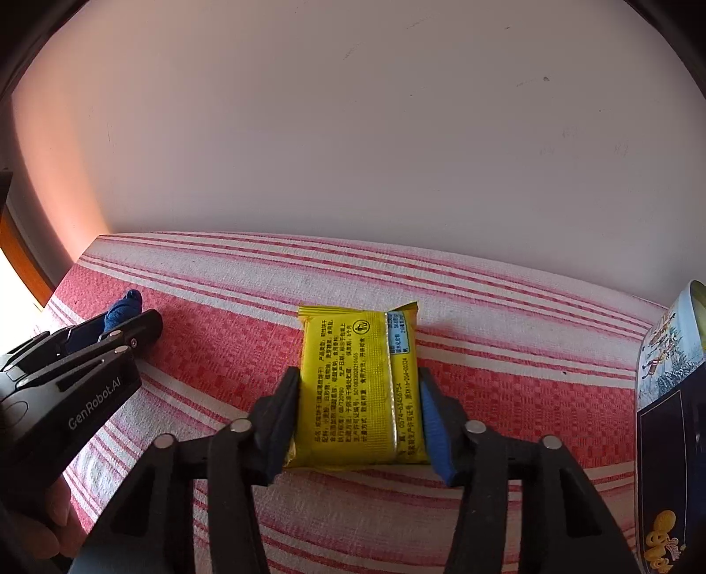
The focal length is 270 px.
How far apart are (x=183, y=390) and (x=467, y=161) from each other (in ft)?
0.676

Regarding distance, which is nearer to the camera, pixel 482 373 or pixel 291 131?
pixel 482 373

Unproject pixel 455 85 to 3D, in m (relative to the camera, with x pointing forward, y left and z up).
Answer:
(0.106, -0.055, 0.120)

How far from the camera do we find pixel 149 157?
0.172 m

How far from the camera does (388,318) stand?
0.121m

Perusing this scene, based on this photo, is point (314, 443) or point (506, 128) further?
point (506, 128)

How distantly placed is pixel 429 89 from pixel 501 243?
0.119m

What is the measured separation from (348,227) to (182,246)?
139mm

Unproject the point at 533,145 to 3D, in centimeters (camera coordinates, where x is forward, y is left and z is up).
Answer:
(11.6, -10.8, 9.6)

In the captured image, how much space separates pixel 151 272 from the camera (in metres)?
0.173

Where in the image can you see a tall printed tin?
(671, 398)

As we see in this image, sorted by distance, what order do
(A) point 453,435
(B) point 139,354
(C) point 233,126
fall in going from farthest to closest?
(C) point 233,126 > (B) point 139,354 > (A) point 453,435

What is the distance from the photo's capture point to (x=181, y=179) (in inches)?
7.47

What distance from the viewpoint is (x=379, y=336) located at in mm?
116

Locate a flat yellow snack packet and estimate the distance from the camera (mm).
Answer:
[360,389], 103 mm

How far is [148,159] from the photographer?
0.173 m

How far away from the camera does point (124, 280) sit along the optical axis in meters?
0.169

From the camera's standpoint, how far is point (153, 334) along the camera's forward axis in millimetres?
127

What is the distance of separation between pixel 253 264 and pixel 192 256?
0.059 metres
